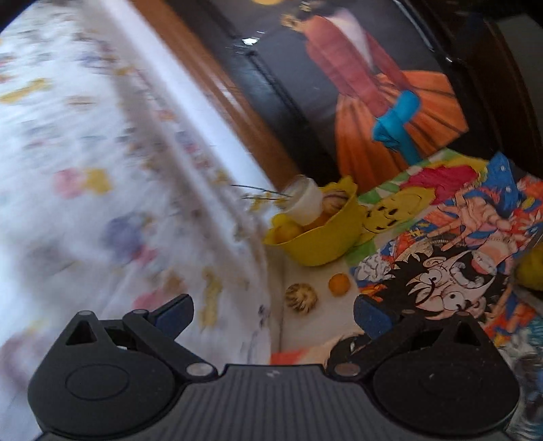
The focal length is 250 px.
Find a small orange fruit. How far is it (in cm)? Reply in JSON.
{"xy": [339, 284], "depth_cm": 37.0}
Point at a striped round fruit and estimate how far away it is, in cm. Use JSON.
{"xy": [301, 298], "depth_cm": 38.5}
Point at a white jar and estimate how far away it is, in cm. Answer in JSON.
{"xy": [307, 202], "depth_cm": 43.9}
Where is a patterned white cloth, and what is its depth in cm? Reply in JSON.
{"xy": [102, 153], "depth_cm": 18.9}
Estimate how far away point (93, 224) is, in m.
0.154
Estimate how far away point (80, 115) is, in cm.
17.8
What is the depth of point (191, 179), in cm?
36.6
